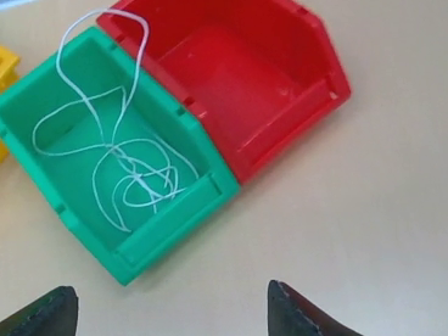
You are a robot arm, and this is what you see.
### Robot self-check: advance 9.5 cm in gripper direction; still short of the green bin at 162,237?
yes

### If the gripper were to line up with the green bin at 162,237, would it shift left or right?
left

